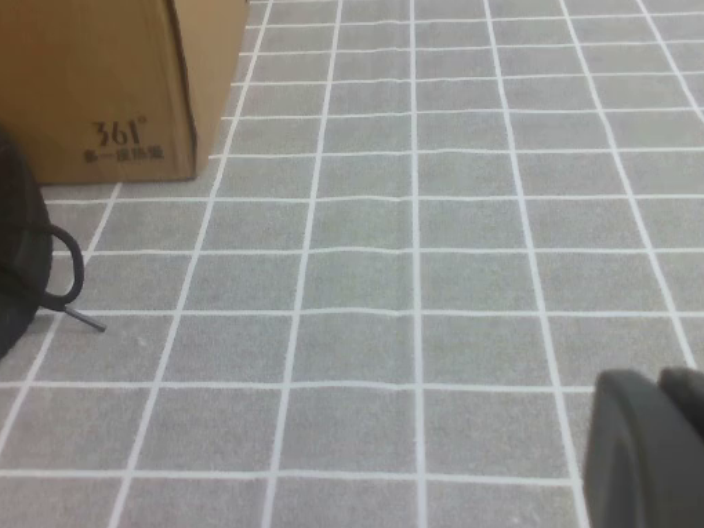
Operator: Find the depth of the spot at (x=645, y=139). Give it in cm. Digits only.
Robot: 42.3
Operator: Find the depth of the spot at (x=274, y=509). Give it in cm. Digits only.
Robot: 26.3
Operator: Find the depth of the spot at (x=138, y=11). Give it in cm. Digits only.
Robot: 34.8
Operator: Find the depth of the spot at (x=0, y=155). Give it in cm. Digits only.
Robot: 36.1
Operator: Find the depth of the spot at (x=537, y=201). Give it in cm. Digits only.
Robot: 38.6
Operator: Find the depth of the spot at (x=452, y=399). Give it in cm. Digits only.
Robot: 29.6
